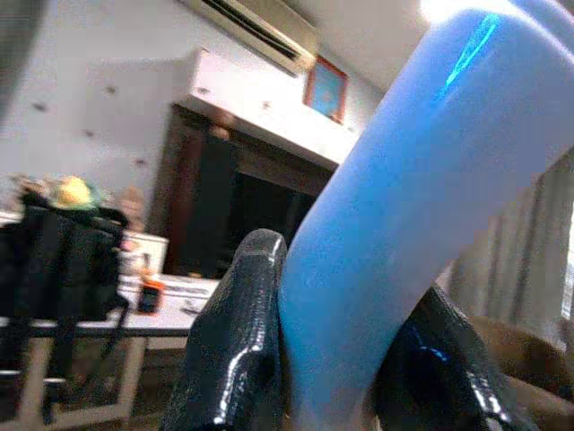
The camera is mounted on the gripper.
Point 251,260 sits three inches from the camera.
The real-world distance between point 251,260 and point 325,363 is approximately one inch.
